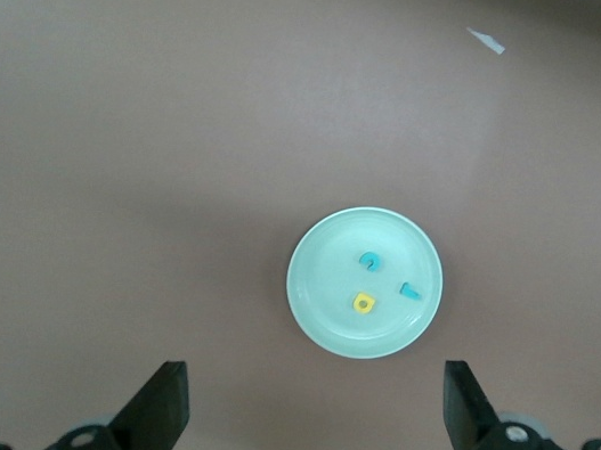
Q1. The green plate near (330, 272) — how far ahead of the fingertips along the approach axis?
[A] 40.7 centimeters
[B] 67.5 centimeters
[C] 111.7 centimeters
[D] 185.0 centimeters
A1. [A] 40.7 centimeters

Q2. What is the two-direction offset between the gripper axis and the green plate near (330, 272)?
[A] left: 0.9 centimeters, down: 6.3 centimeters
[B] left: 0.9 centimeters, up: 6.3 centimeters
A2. [A] left: 0.9 centimeters, down: 6.3 centimeters

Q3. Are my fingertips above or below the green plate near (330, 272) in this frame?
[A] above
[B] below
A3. [B] below

